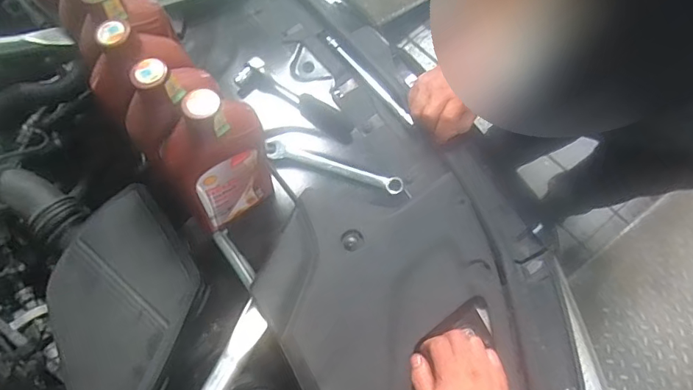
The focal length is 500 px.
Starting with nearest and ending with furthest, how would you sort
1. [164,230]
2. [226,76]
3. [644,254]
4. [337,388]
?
1. [337,388]
2. [164,230]
3. [226,76]
4. [644,254]

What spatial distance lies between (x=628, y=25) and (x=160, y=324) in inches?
32.05

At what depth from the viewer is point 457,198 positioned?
2.328 feet

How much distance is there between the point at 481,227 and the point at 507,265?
0.199 ft

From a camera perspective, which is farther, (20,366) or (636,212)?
(636,212)

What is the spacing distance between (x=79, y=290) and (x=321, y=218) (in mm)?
325

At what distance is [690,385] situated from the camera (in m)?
1.260

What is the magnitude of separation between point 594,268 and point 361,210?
998 mm

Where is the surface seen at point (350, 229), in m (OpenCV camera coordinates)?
(0.005, 0.047, 0.673)

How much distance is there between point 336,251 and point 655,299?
1141mm

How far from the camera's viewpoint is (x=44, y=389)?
0.694m

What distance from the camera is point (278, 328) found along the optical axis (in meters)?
0.619

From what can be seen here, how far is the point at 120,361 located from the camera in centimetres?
61.1

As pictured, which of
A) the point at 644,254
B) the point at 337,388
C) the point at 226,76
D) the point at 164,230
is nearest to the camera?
the point at 337,388

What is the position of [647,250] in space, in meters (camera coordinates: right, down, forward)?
(0.860, 0.158, 1.437)

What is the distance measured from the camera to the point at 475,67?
1.212 m

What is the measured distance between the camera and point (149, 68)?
1.695 ft

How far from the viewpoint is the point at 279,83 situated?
77.4cm

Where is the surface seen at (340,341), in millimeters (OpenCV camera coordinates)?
(-7, 180, 621)

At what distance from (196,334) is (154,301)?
78mm

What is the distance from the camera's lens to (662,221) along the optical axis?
4.828 ft

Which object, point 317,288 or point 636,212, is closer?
point 317,288

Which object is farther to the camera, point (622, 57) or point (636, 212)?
point (636, 212)
